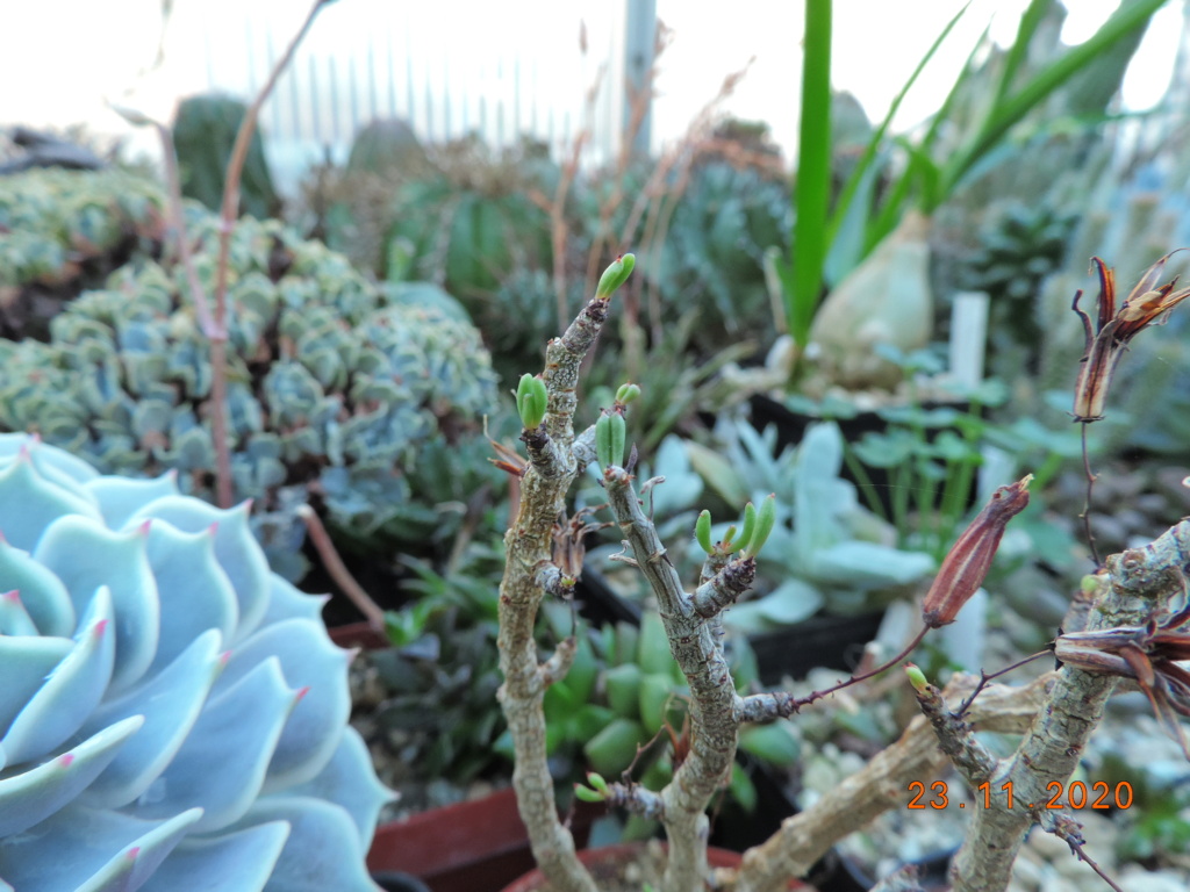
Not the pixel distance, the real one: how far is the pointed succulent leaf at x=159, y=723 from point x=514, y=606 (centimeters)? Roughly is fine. Roughly 7 centimeters.
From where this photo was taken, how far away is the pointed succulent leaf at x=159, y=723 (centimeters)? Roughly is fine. Roughly 18 centimeters.
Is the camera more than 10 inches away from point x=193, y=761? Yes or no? no
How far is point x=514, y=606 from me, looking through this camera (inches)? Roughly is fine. The depth is 6 inches.
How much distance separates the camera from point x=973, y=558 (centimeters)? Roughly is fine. Around 14 centimeters.
